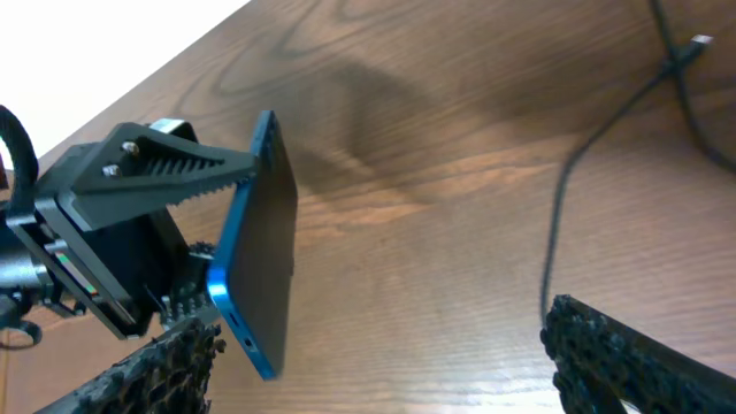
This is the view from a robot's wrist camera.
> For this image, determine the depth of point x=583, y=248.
27.3 cm
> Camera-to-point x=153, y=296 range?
21.8 cm
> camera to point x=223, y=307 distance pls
14.3 cm
